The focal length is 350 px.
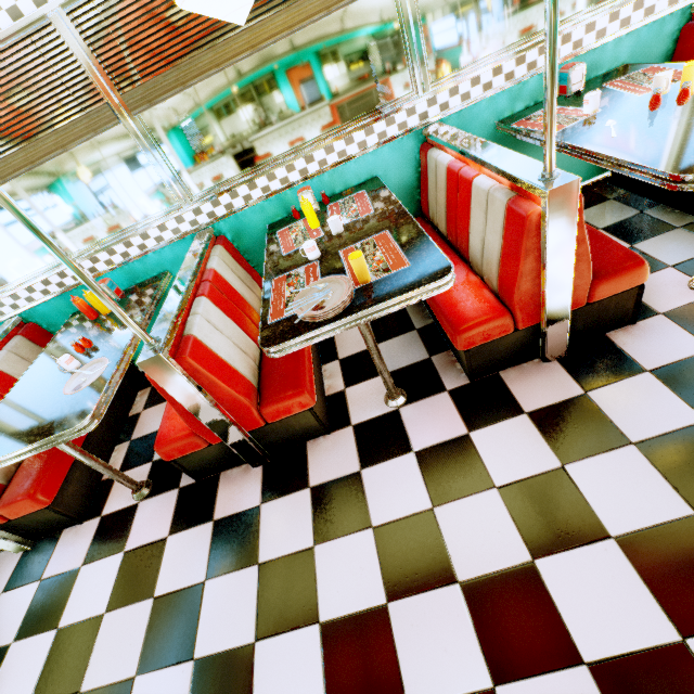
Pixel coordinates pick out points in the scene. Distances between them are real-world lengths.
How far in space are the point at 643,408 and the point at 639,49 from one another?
2735mm

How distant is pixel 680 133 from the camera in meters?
1.70

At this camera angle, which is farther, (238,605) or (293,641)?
(238,605)

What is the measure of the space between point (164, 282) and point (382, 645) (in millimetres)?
2922

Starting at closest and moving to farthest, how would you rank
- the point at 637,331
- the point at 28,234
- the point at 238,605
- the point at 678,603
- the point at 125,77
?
the point at 678,603 < the point at 238,605 < the point at 637,331 < the point at 125,77 < the point at 28,234

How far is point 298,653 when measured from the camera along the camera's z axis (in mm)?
1554

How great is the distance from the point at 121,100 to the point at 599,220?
12.1ft

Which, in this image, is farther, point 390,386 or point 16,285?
point 16,285

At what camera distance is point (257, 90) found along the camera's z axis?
95.4 inches

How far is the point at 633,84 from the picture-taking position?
90.6 inches

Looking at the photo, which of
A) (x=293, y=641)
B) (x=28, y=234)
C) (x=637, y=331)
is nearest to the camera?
(x=293, y=641)

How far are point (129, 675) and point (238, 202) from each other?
119 inches

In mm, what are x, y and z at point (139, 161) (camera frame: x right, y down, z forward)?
(-1545, -1384, 2582)

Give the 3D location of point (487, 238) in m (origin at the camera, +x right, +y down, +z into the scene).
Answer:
(0.80, -0.62, 1.98)

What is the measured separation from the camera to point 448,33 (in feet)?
7.81

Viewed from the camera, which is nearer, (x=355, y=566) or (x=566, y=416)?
(x=355, y=566)

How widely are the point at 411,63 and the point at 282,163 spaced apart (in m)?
1.13

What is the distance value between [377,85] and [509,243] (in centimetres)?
167

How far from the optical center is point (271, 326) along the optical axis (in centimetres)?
181

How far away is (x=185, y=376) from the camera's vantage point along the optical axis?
1.79 meters

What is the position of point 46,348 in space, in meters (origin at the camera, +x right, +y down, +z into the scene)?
(-2.43, 0.01, 2.80)

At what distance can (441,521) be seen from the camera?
1.72 m

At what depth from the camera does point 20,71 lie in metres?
2.19
